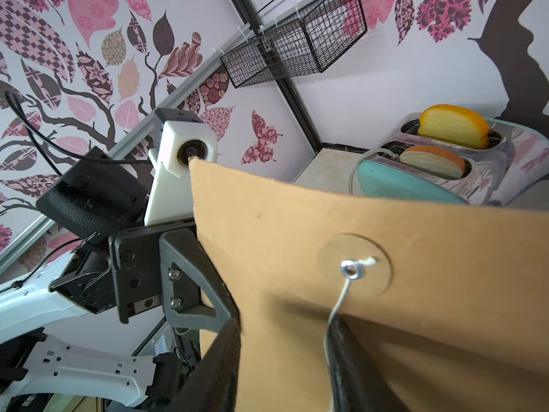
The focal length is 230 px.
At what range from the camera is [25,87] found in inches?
19.76

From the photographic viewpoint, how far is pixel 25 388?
1.162 ft

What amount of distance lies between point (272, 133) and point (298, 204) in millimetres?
800

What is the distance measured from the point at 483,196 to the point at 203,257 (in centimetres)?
34.7

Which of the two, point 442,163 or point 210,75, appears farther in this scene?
point 210,75

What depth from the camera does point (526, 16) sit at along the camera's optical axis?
31.7cm

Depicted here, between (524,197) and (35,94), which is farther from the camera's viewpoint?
(35,94)

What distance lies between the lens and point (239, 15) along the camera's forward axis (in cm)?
67.8

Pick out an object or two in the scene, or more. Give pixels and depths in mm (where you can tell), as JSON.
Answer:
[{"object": "toaster", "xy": [462, 182], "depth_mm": 304}, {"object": "white string", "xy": [336, 307]}, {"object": "round paper disc", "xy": [354, 266], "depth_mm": 76}]

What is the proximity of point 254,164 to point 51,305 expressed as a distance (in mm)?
649

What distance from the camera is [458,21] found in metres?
0.375

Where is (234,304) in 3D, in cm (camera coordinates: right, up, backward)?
(-2.3, -5.3, -13.8)

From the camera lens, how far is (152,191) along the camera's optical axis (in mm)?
171

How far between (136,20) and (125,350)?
2.920 ft

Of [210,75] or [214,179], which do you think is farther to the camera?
[210,75]

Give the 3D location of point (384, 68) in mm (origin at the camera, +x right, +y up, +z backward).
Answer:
(261, 305, -528)

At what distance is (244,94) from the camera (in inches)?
29.59

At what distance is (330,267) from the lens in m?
0.084
